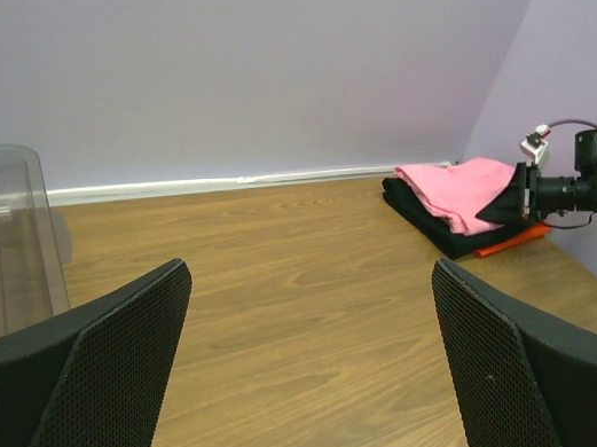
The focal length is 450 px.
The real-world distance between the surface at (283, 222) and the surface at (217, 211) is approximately 108 millimeters.
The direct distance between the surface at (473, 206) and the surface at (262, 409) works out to 511 millimeters.
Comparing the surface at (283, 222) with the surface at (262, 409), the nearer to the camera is the surface at (262, 409).
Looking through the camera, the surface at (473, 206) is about 775 millimeters away.
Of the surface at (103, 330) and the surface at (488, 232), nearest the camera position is the surface at (103, 330).
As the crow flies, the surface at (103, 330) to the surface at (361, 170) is 877 millimeters.
